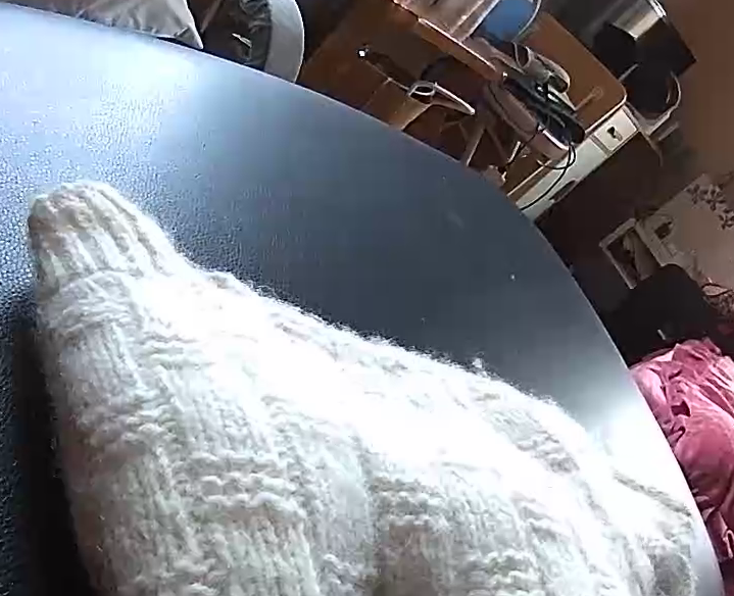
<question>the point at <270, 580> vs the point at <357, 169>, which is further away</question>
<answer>The point at <357, 169>.</answer>
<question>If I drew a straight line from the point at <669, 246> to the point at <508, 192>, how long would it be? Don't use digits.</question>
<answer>Ninety-two centimetres.</answer>
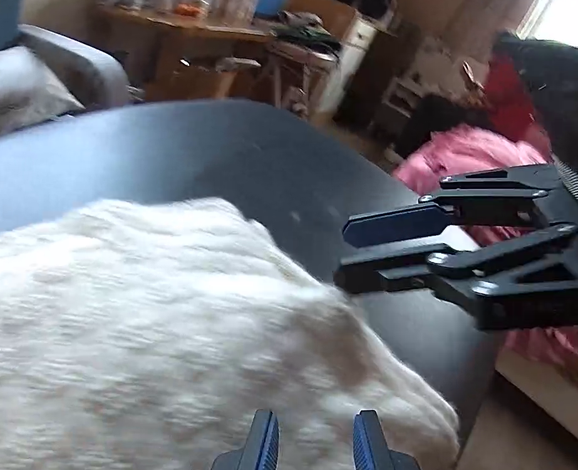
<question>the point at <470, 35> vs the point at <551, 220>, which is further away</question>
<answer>The point at <470, 35>.</answer>
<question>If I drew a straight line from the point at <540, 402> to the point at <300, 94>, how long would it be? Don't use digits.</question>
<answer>One hundred sixty-four centimetres.</answer>
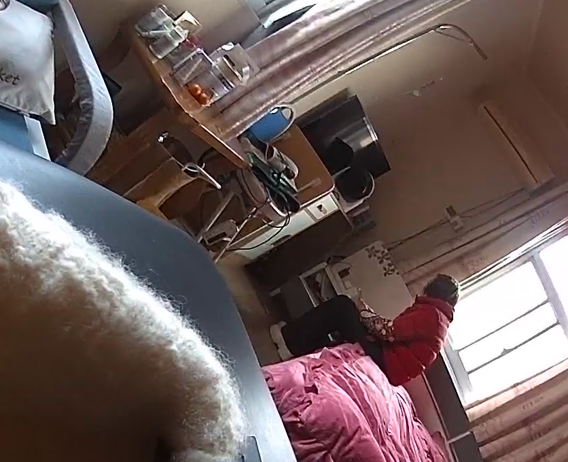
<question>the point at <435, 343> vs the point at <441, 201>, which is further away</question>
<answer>The point at <441, 201>.</answer>
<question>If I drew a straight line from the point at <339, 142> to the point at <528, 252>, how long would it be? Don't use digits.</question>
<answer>One hundred fifty-eight centimetres.</answer>
